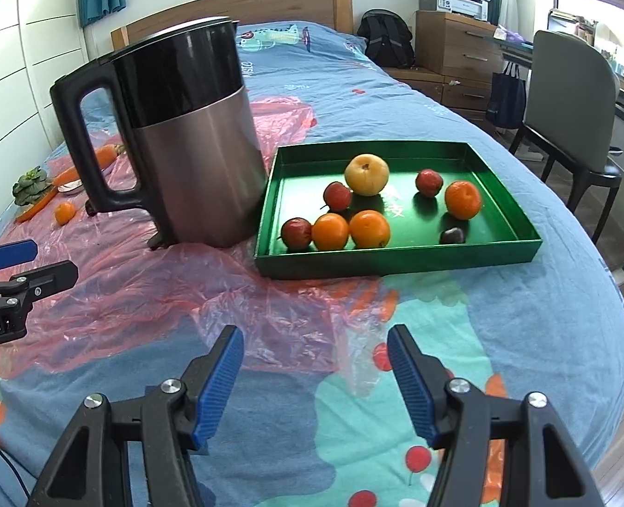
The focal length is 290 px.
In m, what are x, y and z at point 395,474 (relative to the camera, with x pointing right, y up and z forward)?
(0.054, -0.145, 0.138)

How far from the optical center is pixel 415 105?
61.2 cm

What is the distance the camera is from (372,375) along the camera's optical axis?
0.190 meters

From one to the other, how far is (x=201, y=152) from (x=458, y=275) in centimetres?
26.8

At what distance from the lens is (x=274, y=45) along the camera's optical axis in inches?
41.35

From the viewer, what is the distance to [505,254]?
0.242m

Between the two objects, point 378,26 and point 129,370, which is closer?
point 129,370

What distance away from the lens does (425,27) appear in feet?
4.159

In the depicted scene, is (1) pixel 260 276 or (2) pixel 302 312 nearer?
(2) pixel 302 312

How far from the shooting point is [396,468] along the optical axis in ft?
0.463

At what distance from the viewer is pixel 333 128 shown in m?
0.491

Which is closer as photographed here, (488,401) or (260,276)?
(488,401)

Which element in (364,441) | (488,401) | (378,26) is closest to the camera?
(488,401)

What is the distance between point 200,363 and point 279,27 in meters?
1.552

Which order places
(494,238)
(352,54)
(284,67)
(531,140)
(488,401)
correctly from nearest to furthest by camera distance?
(488,401)
(494,238)
(531,140)
(284,67)
(352,54)

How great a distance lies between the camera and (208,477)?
145mm

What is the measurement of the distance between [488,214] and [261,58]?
1181 mm

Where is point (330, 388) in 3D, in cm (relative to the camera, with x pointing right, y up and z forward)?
(1.3, -9.5, 18.4)

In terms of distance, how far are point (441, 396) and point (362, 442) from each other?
12.3 cm

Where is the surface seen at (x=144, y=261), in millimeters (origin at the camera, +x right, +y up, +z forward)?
(-190, -9, 282)

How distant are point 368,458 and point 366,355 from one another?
0.077 meters

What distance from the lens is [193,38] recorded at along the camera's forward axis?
0.163 m

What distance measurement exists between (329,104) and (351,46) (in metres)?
0.915
